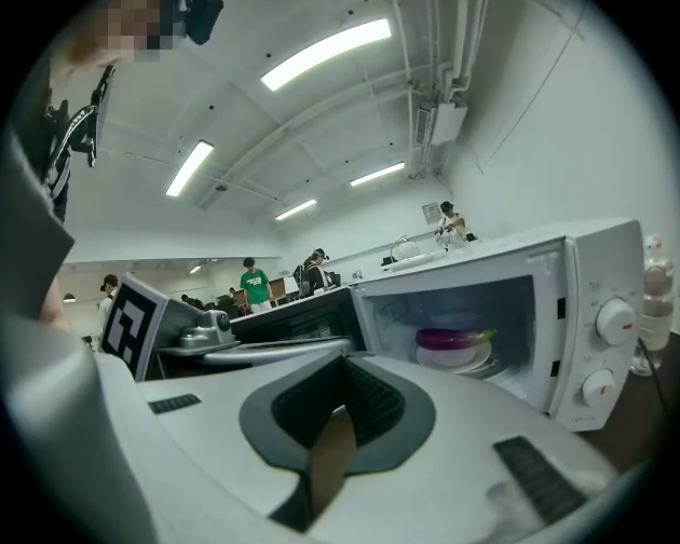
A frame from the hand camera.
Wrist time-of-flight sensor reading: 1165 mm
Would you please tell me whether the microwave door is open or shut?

It is open.

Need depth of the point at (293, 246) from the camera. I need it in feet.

Around 16.8 ft.

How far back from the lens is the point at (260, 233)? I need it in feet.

The point at (260, 233) sits about 15.1 ft away.

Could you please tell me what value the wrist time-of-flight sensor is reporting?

The wrist time-of-flight sensor is reporting 1165 mm.

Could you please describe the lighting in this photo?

The room is lit by long, bright white ceiling lights.

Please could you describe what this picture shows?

A fisheye view past a grey and black gripper shows a white microwave with a purple eggplant on a plate inside, in a white-walled room with several people in the background.

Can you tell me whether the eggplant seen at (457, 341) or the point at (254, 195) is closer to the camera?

The eggplant seen at (457, 341), I think.

